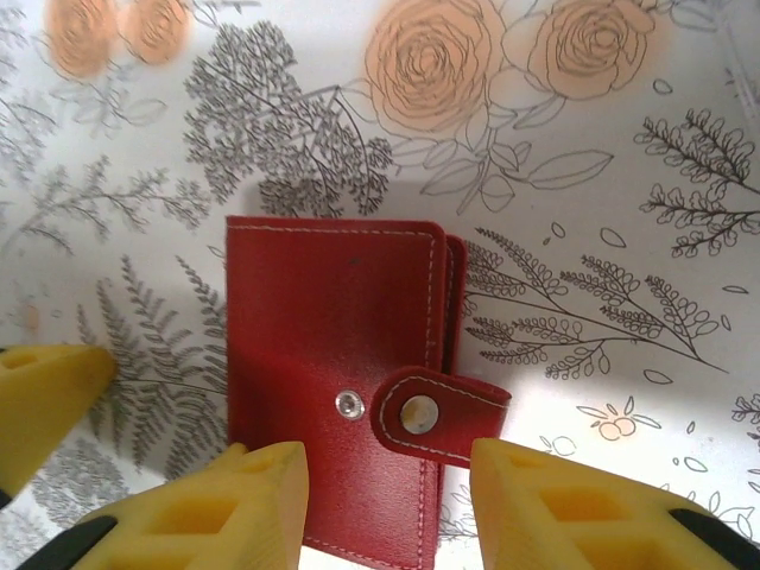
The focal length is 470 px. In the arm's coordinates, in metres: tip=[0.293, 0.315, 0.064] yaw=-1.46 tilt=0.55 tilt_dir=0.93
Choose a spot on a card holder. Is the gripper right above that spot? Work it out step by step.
Card holder: pixel (344, 308)
Spot straight below the gripper: (426, 422)
Error right in the picture: about -0.024 m
Error up in the picture: about 0.027 m
Picture right, in the arm's axes = (cos(yaw), sin(yaw)) = (cos(-1.46), sin(-1.46)) = (0.111, -0.994)
Picture up, in the arm's axes = (-sin(yaw), cos(yaw)) = (0.994, 0.111)
Move = error right * picture right + error up * picture up = -0.024 * (0.111, -0.994) + 0.027 * (0.994, 0.111) = (0.024, 0.027) m
New position = tip + move = (0.293, 0.315) + (0.024, 0.027) = (0.317, 0.342) m
Distance to move = sqrt(0.024^2 + 0.027^2) = 0.036 m
Lined up (within 0.02 m)? 0.036 >= 0.02, so no
